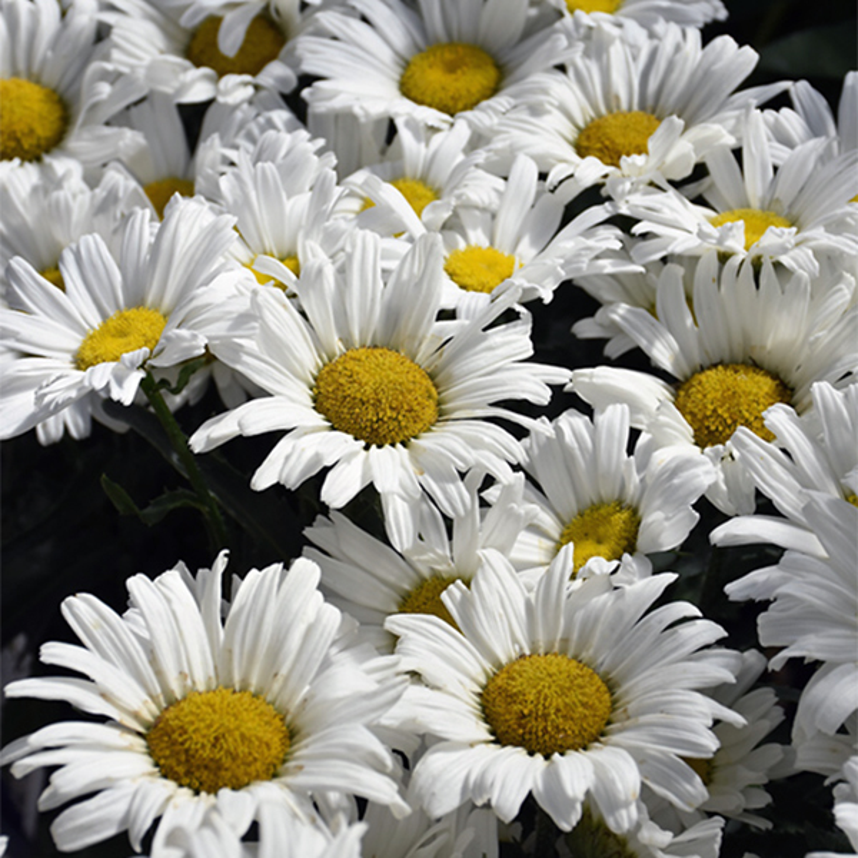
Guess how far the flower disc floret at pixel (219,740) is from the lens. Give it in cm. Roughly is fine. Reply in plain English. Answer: In camera coordinates, the flower disc floret at pixel (219,740) has a depth of 35 centimeters.
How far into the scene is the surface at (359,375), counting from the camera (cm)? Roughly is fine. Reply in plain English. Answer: The camera is separated from the surface at (359,375) by 40 centimeters.
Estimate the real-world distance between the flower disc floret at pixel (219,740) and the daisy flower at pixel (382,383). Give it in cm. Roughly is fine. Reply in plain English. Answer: The vector from the flower disc floret at pixel (219,740) to the daisy flower at pixel (382,383) has a length of 9 centimeters.
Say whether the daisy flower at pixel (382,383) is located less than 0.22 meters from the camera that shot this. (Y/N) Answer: N
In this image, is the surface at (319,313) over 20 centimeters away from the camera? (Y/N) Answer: Y
